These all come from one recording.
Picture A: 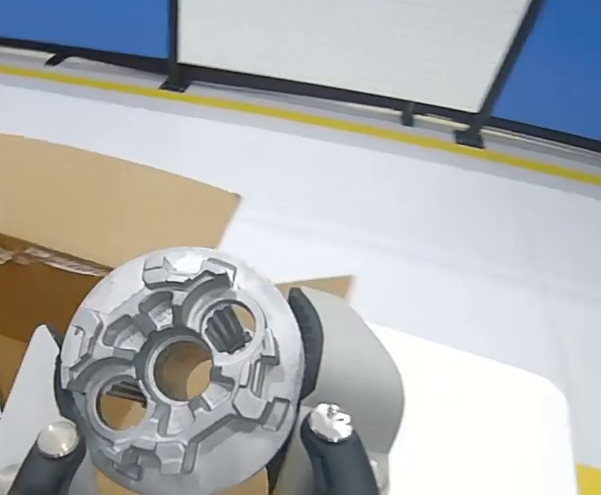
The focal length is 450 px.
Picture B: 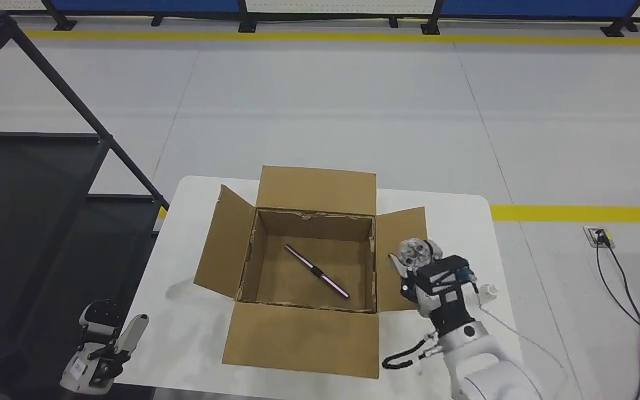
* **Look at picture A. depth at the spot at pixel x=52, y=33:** 2.35 metres.
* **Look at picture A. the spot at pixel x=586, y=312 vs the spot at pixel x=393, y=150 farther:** The spot at pixel x=393, y=150.
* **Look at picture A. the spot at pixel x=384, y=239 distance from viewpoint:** 1.72 metres.
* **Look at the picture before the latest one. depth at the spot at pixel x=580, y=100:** 2.27 metres.
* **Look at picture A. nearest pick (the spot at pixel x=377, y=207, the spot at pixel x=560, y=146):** The spot at pixel x=377, y=207.
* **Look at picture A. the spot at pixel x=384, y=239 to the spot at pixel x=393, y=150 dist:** 0.65 metres.
